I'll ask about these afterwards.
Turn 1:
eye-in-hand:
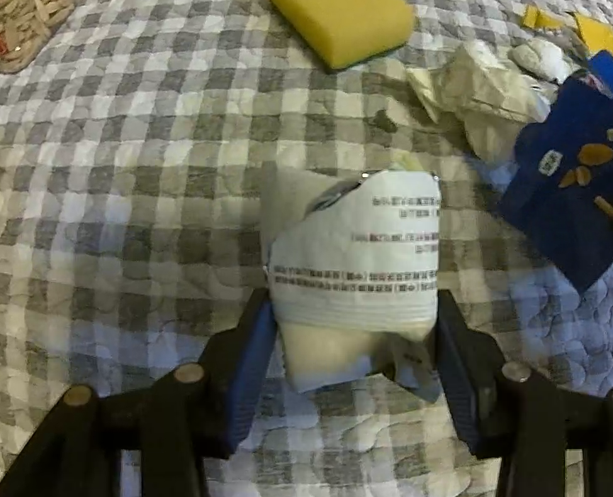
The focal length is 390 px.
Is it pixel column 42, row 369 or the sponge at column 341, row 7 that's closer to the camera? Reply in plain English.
The closer one is pixel column 42, row 369.

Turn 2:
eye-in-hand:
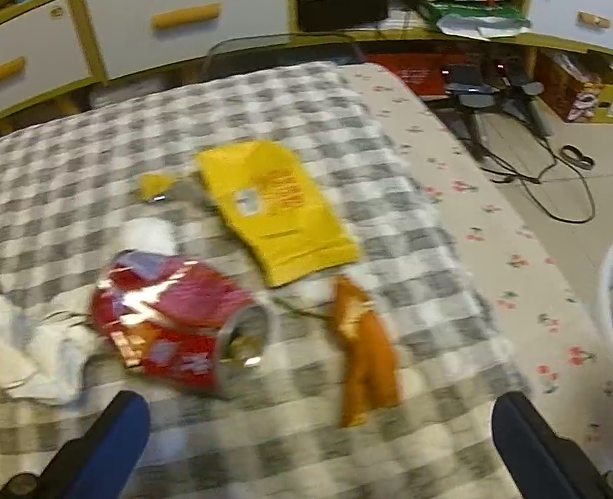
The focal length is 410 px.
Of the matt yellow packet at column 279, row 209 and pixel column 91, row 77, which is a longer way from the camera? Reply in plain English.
Pixel column 91, row 77.

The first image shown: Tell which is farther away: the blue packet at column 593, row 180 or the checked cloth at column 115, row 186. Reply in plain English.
The checked cloth lies farther out.

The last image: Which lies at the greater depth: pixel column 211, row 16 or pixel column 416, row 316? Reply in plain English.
Pixel column 211, row 16 is the more distant one.

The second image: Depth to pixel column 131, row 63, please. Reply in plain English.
It's roughly 66.4 cm from the lens.

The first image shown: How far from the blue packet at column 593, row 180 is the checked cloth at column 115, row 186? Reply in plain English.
Looks like 23.5 cm.

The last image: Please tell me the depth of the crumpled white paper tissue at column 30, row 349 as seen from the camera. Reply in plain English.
The crumpled white paper tissue at column 30, row 349 sits about 16.2 cm away.

